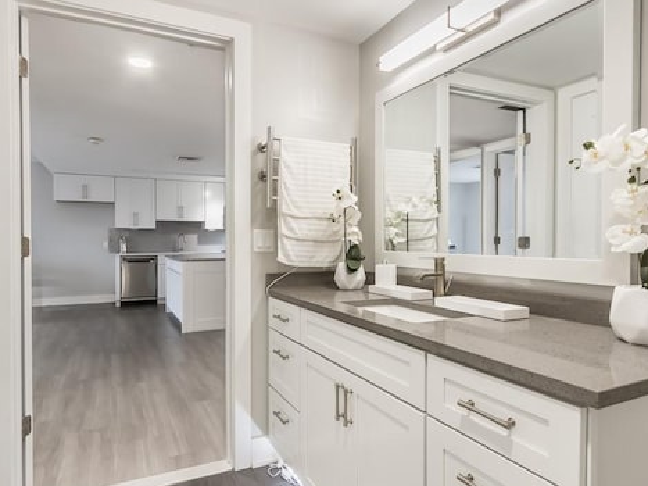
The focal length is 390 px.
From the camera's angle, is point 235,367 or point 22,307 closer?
point 22,307

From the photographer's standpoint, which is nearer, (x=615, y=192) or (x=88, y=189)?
(x=615, y=192)

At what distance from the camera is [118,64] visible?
2.49 m

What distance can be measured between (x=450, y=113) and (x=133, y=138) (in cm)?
384

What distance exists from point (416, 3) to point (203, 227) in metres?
6.48

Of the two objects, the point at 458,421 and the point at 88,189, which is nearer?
the point at 458,421

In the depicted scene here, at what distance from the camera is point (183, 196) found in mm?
7089

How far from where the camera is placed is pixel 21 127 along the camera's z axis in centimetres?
156

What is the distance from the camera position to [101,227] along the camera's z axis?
677 centimetres

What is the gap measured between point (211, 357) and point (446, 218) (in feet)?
9.07

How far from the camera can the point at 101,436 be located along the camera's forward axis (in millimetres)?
2165

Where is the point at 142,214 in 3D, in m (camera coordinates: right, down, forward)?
(-3.28, -0.51, 6.71)

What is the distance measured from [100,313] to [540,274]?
244 inches

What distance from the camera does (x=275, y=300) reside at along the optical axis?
1947 mm

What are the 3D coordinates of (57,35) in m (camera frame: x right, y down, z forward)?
(-1.54, -1.20, 2.10)

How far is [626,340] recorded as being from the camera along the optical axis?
3.47 ft

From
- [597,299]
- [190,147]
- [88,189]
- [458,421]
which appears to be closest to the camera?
[458,421]

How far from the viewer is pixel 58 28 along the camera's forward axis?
2.04 meters

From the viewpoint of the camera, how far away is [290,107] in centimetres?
211

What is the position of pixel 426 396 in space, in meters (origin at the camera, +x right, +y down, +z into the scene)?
(0.26, 0.40, 1.06)

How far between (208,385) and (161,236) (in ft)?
16.5

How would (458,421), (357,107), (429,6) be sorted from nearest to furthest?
(458,421) < (429,6) < (357,107)

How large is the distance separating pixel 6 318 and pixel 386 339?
1.51m
